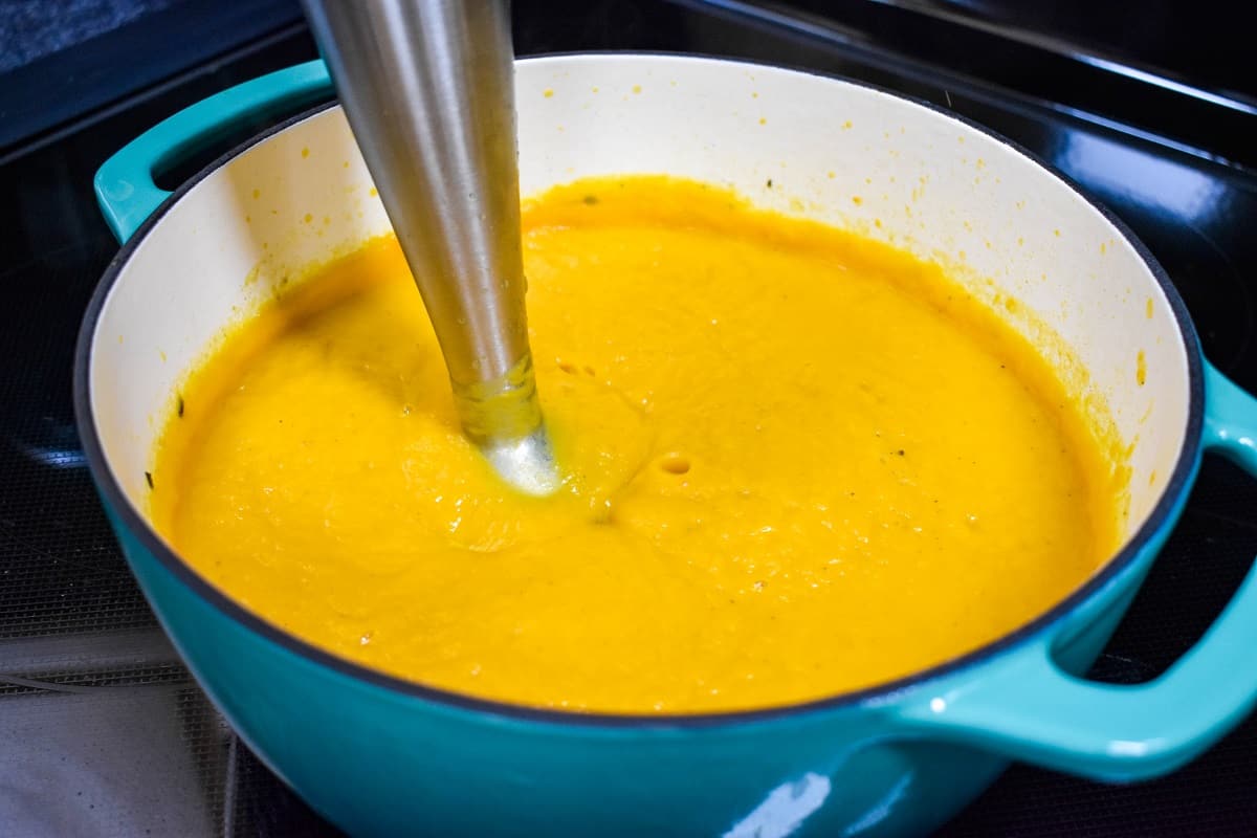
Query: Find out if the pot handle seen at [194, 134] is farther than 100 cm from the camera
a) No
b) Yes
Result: a) No
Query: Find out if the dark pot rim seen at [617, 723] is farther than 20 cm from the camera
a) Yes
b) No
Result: a) Yes
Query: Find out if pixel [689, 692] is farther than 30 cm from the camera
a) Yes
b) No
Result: a) Yes
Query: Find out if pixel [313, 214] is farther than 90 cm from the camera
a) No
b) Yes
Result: a) No
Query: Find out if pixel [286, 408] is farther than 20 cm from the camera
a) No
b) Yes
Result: b) Yes
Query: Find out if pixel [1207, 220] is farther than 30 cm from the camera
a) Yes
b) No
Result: a) Yes
